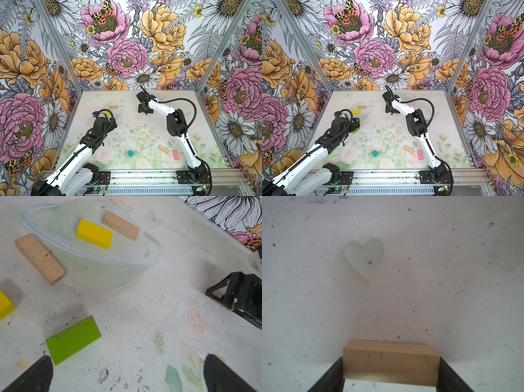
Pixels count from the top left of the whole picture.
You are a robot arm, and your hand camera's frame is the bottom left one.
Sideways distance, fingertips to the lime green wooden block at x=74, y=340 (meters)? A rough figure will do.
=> 0.07 m left.
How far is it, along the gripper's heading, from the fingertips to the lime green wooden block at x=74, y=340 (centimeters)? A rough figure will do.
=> ~8 cm.
